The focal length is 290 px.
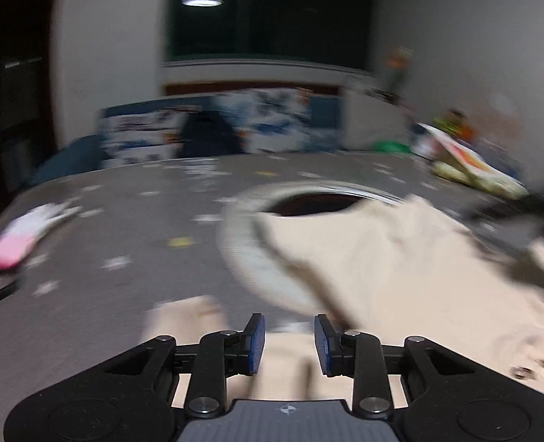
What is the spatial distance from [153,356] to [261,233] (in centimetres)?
27.7

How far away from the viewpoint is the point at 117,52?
5.106 feet

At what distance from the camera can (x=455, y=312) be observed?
229mm

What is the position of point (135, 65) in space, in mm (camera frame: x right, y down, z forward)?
(-945, -1088, 1651)

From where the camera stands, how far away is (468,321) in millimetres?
217

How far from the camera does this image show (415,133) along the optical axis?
2.032 metres

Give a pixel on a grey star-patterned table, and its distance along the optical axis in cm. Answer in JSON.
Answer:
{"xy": [130, 224], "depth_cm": 35.7}

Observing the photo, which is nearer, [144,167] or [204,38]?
[144,167]

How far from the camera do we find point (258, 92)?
1.782 m

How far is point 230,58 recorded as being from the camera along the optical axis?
230.8 cm

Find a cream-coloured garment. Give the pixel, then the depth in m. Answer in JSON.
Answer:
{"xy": [398, 272], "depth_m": 0.287}

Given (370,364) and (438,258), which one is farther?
(438,258)

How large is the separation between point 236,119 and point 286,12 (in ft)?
5.187

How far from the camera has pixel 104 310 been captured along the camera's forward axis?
0.223 meters

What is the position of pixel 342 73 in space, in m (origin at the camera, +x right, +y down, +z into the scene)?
(0.668, -1.482, 2.574)

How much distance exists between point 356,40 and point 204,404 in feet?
11.087

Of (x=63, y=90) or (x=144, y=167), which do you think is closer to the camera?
(x=144, y=167)

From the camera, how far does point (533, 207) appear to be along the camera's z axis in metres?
0.218

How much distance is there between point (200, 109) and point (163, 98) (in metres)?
0.252
